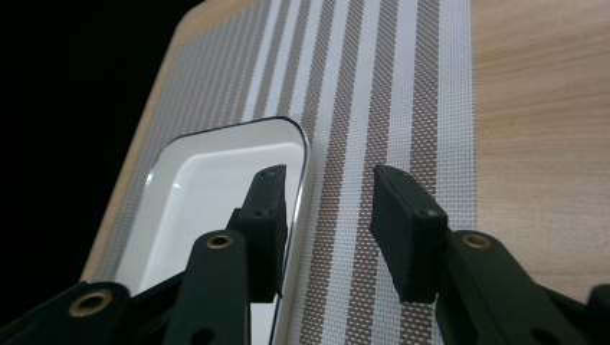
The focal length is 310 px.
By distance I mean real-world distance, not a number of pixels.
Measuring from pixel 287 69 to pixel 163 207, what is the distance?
0.461 ft

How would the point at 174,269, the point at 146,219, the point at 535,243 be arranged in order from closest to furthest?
the point at 535,243 → the point at 174,269 → the point at 146,219

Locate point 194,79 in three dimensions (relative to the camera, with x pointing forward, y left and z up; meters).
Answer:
(0.297, 0.104, 0.088)

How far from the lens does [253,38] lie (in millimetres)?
260

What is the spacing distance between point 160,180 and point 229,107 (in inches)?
3.11

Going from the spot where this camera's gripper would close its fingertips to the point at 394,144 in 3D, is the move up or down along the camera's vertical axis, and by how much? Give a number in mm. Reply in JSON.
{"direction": "up", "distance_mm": 20}

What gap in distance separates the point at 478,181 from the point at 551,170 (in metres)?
0.023

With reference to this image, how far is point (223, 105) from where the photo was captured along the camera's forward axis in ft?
0.816

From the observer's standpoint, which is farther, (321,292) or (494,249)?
(321,292)

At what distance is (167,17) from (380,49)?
332 mm

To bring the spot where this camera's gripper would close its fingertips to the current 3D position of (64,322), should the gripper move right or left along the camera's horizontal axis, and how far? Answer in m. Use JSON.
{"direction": "left", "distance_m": 0.049}

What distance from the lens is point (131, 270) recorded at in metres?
0.222

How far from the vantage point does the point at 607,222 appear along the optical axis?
0.312 feet

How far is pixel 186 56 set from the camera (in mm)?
329

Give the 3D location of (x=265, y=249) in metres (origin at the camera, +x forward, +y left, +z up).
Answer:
(0.076, 0.009, -0.019)

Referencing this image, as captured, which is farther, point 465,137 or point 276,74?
point 276,74

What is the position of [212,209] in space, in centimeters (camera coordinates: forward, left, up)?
(21.0, 6.2, -2.5)

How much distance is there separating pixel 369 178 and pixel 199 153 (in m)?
0.147

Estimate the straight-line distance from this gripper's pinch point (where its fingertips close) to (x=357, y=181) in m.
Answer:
0.043

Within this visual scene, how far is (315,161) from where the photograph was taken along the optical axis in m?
0.172

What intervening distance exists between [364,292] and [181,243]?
139 mm

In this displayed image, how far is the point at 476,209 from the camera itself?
0.117m

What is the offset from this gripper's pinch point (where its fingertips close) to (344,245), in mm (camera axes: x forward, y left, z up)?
(31, -10, -27)

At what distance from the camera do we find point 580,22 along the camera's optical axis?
12.0cm

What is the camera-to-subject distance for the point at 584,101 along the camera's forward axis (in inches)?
4.32

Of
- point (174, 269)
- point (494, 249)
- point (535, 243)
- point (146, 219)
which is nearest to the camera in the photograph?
point (494, 249)

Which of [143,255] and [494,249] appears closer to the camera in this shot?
[494,249]
